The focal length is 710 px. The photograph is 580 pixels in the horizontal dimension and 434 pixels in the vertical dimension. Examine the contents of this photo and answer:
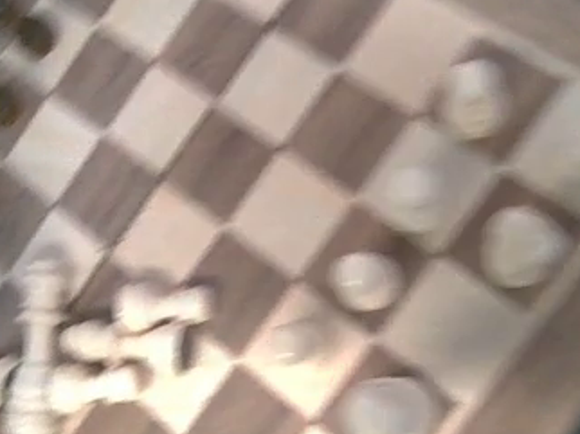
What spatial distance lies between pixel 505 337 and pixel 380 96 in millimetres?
81

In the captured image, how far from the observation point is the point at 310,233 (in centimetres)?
21.8

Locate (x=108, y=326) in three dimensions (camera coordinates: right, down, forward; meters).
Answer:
(-0.057, 0.034, 0.216)

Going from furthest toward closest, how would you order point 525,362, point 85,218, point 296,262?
point 85,218
point 296,262
point 525,362

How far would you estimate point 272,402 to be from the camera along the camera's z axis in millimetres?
209

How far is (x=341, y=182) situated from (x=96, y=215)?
0.085m

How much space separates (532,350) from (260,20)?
13.4 cm

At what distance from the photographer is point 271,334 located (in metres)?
0.214

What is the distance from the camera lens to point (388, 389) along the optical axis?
0.155 metres

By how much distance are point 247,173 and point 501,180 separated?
77 mm

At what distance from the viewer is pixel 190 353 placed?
219 millimetres

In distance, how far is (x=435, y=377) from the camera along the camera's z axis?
0.653 ft

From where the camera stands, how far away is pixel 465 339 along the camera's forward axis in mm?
199

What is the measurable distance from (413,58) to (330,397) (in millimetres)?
105

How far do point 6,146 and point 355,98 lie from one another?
12.9 cm

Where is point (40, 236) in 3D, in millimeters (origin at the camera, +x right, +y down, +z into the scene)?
(-88, 7, 243)

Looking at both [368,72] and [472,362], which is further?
[368,72]

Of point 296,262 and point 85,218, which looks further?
point 85,218

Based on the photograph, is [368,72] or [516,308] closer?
[516,308]

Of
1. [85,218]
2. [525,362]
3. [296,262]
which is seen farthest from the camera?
[85,218]

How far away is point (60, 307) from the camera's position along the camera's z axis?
229mm

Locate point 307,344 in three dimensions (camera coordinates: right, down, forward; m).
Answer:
(0.005, 0.038, 0.209)

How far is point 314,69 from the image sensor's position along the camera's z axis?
0.229m
